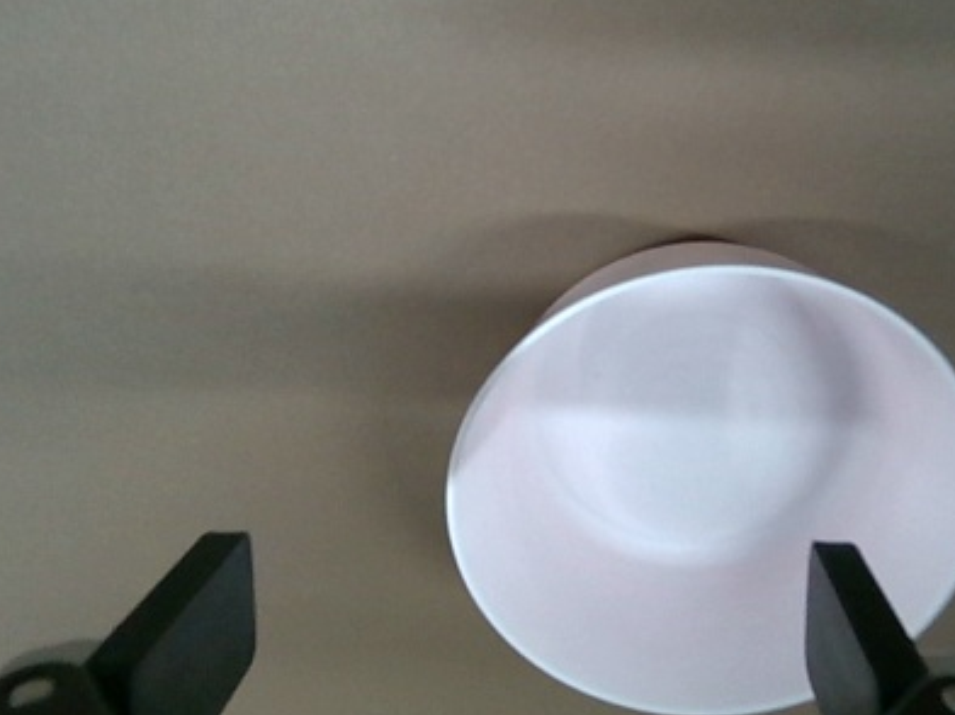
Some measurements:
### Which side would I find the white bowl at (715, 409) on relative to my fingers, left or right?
right

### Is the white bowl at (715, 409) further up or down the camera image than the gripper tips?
up

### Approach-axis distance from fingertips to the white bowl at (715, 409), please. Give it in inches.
3.3 inches

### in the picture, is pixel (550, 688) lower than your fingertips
yes

